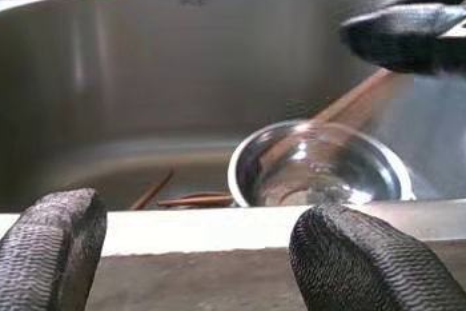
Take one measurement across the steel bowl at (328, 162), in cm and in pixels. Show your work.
True span ~ 15.6 cm
Edges: (229, 165), (399, 160)
Span in the image = sqrt((399 - 229)**2 + (165 - 160)**2) = 170 px
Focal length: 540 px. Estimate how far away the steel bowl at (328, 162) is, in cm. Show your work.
Depth = focal length * true span / span in the image = 540 * 15.6 / 170 = 49.6 cm
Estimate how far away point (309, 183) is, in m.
0.519
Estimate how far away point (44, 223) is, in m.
0.082
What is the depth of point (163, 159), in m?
0.627
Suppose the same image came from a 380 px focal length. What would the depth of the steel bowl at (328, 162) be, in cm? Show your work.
Depth = focal length * true span / span in the image = 380 * 15.6 / 170 = 34.9 cm
